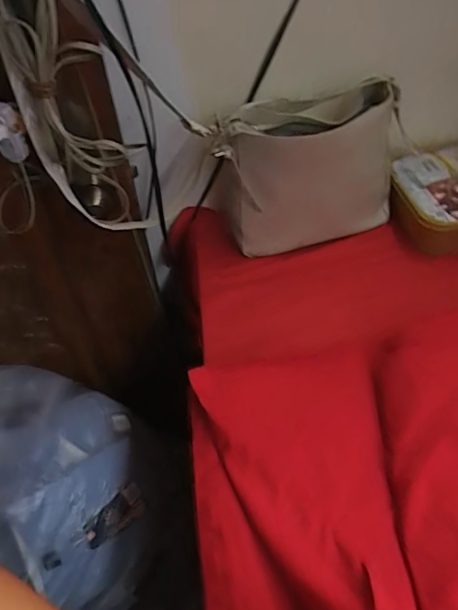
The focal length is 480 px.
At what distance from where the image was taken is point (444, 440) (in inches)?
18.79

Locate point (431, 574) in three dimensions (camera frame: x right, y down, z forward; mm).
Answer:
(181, 241, 428)

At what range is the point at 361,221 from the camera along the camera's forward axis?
0.784 meters

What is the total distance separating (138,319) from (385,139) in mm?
549

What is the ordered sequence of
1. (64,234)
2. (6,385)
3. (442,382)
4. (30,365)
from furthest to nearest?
(30,365) → (6,385) → (64,234) → (442,382)

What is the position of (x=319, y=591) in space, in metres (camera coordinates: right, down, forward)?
(0.078, 0.246, 0.411)

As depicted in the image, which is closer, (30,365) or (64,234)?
(64,234)

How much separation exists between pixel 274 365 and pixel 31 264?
45.3 centimetres

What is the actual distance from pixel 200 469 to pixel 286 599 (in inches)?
6.02

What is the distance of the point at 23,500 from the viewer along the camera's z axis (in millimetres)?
737

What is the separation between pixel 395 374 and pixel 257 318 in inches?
8.34

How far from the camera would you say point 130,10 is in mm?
747

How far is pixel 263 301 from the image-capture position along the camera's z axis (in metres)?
0.718

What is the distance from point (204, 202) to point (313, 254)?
0.232 metres

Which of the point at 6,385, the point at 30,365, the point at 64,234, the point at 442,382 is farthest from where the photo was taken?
the point at 30,365

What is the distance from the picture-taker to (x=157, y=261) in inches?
37.69

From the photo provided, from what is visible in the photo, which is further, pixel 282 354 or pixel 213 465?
pixel 282 354

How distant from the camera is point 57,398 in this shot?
0.903m

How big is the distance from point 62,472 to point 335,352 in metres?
0.500

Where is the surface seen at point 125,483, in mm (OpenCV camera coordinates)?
(-184, 317, 852)

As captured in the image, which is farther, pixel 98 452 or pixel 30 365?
pixel 30 365

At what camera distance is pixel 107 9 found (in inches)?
28.42

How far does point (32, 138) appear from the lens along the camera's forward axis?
583 millimetres
